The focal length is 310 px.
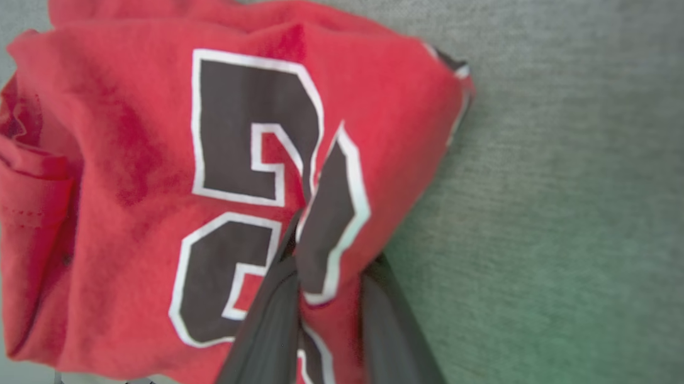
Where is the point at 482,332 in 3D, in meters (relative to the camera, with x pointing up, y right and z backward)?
(-0.039, 0.039, -0.086)

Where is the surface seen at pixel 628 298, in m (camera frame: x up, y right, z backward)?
(-0.025, 0.068, -0.073)

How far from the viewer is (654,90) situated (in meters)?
0.067

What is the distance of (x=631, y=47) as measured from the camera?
2.67 inches

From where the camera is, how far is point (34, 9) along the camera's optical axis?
0.156m

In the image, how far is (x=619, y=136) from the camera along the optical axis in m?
0.070

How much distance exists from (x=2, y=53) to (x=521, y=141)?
0.290m

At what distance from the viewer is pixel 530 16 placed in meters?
0.074

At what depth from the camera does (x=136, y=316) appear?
0.378 feet

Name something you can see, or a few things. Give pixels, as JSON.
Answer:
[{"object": "garment", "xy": [132, 164]}]

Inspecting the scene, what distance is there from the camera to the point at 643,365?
73 millimetres

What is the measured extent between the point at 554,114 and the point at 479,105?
0.017m

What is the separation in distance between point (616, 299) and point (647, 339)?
0.012 m

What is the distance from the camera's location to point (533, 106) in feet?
0.247
